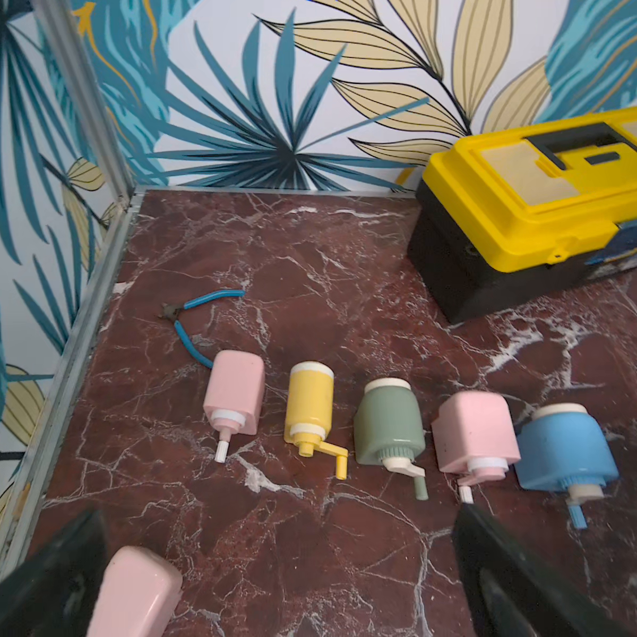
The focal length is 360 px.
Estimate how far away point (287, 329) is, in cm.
49.7
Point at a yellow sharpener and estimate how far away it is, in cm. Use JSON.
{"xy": [310, 386], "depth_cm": 36.4}
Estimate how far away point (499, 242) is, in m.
0.375
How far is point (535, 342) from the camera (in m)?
0.496
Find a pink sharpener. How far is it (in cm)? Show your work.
Position in the image: (473, 428)
Opposite edges: (436, 453), (514, 435)
Size in the image = √((514 - 436)² + (453 - 435)²) = 80 px
Real size ≈ 7.9 cm
Depth = focal length × real size / size in the image = 360 × 7.9 / 80 = 35.5 cm
